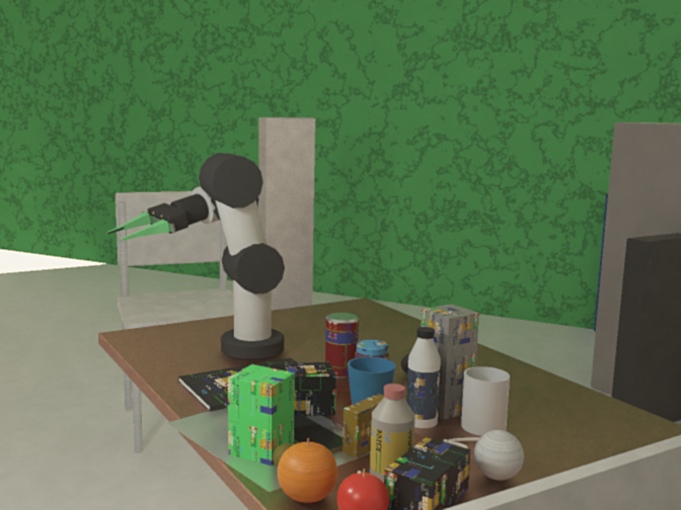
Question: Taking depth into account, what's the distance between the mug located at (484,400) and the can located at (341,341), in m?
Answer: 0.35 m

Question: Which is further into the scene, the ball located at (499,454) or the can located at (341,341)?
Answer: the can

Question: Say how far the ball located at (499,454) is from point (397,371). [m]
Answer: 0.49 m

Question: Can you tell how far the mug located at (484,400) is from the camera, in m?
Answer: 1.26 m

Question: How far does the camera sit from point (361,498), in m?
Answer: 0.96 m

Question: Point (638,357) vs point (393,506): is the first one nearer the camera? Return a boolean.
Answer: false

